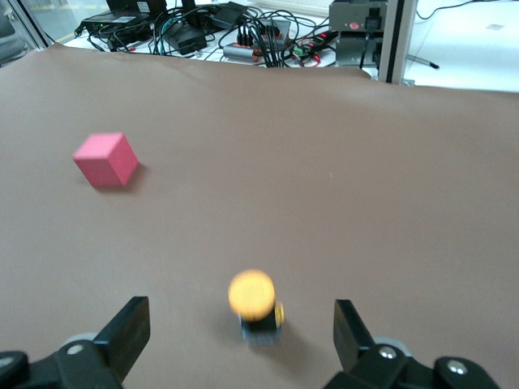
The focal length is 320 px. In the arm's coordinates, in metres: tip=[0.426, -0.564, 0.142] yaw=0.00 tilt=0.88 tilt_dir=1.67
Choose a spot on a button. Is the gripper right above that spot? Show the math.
Button: at (252, 295)
Going straight down, the gripper lands: below the image
Offset right in the image ≈ -0.006 m
Offset up in the image ≈ 0.050 m
Image right, in the arm's axes = (cos(yaw), sin(yaw)) = (cos(0.00), sin(0.00)) = (1.000, 0.000)
Image up, in the arm's axes = (-sin(yaw), cos(yaw)) = (0.000, 1.000)
Move = offset right × image right + offset up × image up = -0.006 × (1.000, 0.000) + 0.050 × (0.000, 1.000) = (-0.006, 0.050) m
Goal = tip + move = (0.426, -0.564) + (-0.006, 0.050) = (0.420, -0.514) m
Distance to move = √((-0.006)² + 0.050²) = 0.050 m
Lined up (within 0.02 m)? 0.050 ≥ 0.02, so no
